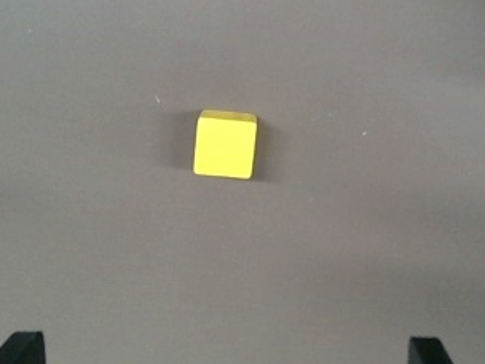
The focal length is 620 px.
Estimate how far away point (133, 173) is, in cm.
57.9
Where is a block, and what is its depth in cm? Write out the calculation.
Location: (225, 144)
Edges: (222, 178), (229, 111)
Apparent size = sqrt((229 - 222)**2 + (178 - 111)**2) = 67 px
Physical size ~ 5.7 cm
Distance from the camera = focal length * physical size / apparent size = 620 * 5.7 / 67 = 52.7 cm
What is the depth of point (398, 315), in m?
0.605
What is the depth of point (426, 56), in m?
0.561
